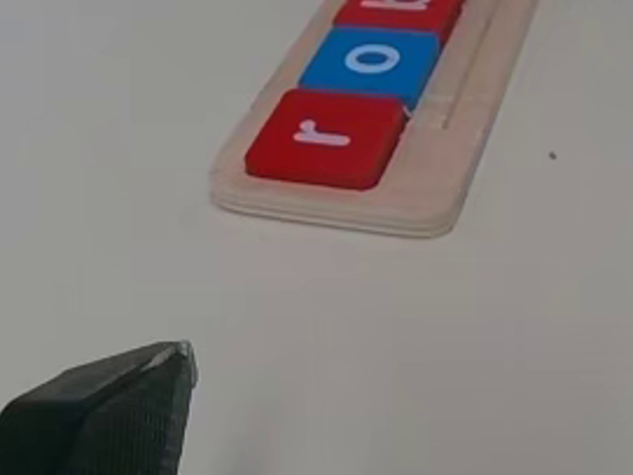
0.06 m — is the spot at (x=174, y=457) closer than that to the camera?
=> Nope.
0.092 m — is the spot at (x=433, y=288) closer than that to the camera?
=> Nope.
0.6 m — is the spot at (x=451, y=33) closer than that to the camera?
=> Yep.
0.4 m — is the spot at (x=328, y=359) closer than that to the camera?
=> Yep.
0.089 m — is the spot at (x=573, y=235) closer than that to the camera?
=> Nope.
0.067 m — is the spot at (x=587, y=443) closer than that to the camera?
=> Nope.
